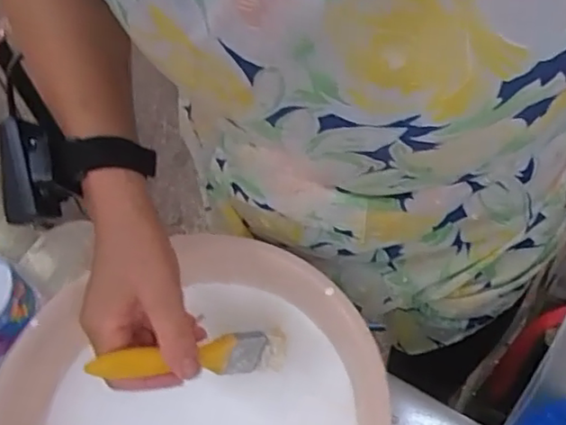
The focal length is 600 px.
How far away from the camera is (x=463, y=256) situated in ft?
1.83

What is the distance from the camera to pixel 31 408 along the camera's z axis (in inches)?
19.80

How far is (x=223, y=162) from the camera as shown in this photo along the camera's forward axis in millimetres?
521

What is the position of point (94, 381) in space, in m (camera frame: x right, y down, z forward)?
(-0.167, 0.150, 0.540)

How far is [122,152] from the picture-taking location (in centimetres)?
43.3

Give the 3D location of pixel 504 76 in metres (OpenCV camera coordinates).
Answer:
(0.091, -0.056, 0.246)

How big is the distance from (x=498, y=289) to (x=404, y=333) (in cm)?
16.8

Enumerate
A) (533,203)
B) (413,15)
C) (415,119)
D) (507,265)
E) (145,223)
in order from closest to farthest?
1. (413,15)
2. (415,119)
3. (145,223)
4. (533,203)
5. (507,265)

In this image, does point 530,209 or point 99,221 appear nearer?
point 99,221

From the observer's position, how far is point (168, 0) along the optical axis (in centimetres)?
27.3

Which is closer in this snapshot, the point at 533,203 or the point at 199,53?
the point at 199,53

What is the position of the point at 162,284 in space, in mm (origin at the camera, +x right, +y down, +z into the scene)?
(-80, 49, 406)

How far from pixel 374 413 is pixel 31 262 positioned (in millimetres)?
430

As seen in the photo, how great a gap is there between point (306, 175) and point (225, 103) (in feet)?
0.25

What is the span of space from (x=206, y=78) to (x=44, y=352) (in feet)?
1.06

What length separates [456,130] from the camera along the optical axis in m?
0.29

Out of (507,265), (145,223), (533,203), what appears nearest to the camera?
(145,223)

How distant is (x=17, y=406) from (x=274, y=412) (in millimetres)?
212

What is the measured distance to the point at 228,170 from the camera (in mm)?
522

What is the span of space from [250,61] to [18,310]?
40.9cm

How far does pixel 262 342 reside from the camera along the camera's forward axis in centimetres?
46.1

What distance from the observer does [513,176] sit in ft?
1.56

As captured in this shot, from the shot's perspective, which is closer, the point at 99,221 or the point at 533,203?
the point at 99,221
